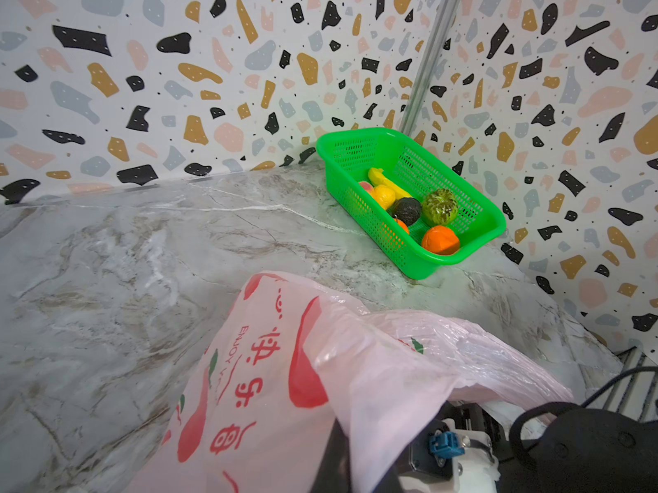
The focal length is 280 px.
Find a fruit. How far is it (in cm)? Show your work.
Position in the image: (441, 206)
Edges: (422, 208), (458, 206)
Size in the image = sqrt((458 - 422)**2 + (208 - 206)**2) = 36 px
Real size ~ 7.3 cm
Depth = focal length * real size / size in the image = 280 * 7.3 / 36 = 56.8 cm
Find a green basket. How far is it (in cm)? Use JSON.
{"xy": [353, 151], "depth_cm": 64.4}
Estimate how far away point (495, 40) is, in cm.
59.6
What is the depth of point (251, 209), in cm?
52.9
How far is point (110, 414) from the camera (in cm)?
28.9
